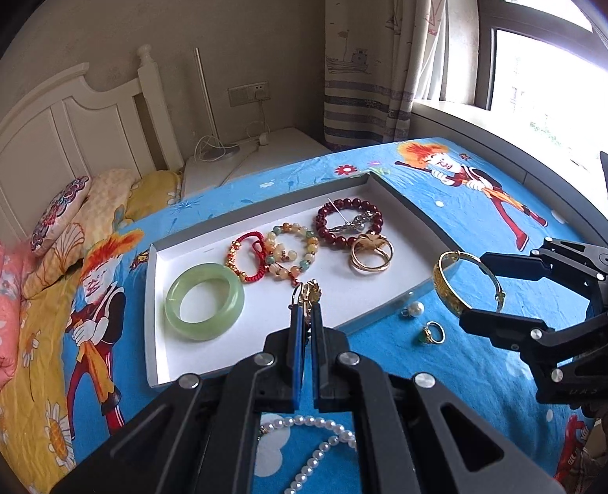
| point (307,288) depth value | 14 cm. |
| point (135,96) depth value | 64 cm. |
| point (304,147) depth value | 84 cm. |
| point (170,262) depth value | 26 cm. |
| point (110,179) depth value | 70 cm. |
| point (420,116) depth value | 57 cm. |
